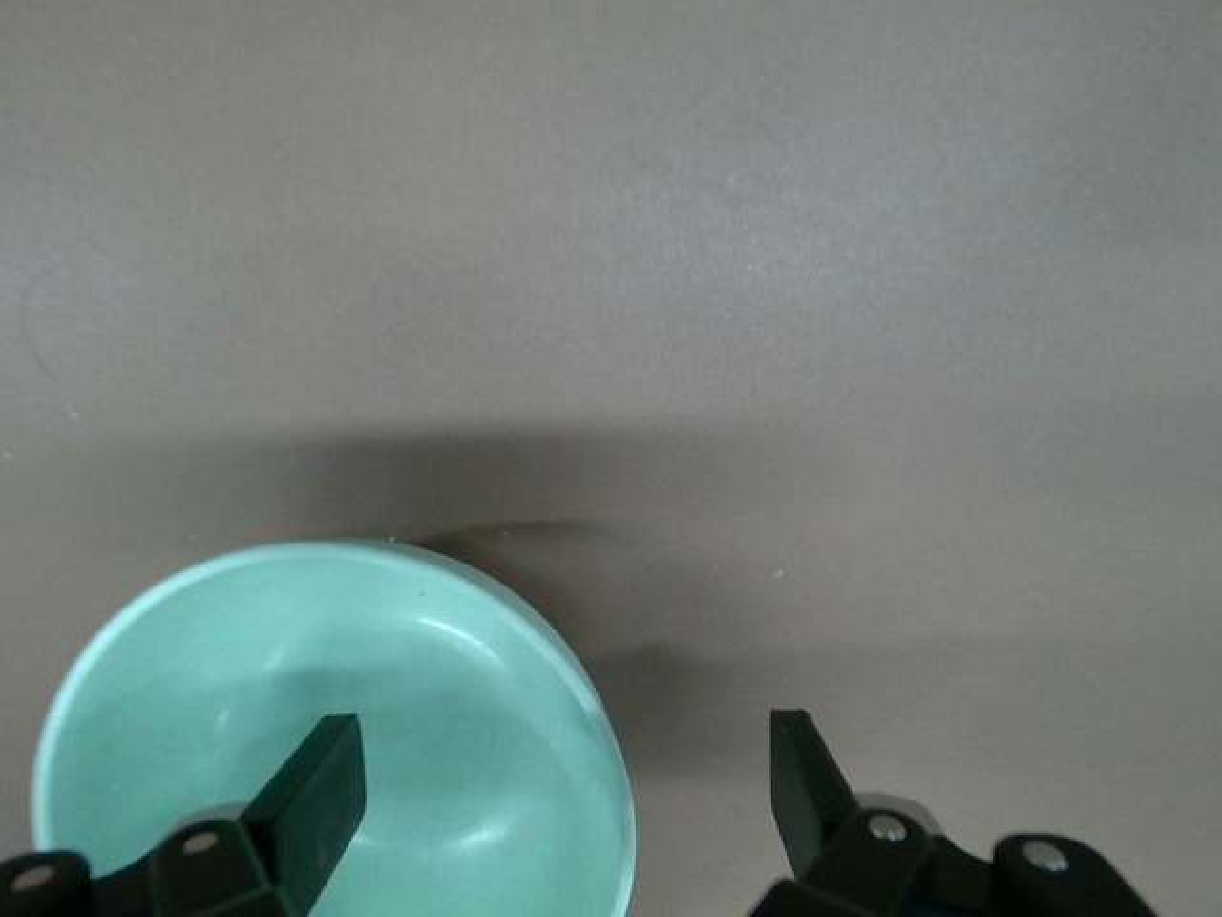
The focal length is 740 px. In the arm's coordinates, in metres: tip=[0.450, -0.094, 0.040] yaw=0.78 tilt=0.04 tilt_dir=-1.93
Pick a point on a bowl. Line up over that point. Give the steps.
Bowl: pixel (419, 705)
Where the gripper would land: (575, 683)
Gap right in the picture ≈ -0.045 m
Gap up in the picture ≈ -0.013 m
Picture right, in the arm's axes = (cos(yaw), sin(yaw)) = (cos(0.78), sin(0.78)) = (0.711, 0.703)
Picture up, in the arm's axes = (-sin(yaw), cos(yaw)) = (-0.703, 0.711)
Move = gap right × picture right + gap up × picture up = -0.045 × (0.711, 0.703) + (-0.013) × (-0.703, 0.711) = (-0.023, -0.041) m
Target = tip + move = (0.450, -0.094) + (-0.023, -0.041) = (0.427, -0.135) m
Distance to move = √((-0.023)² + (-0.041)²) = 0.047 m
Lined up before moving (within 0.02 m)? 0.047 ≥ 0.02, so no
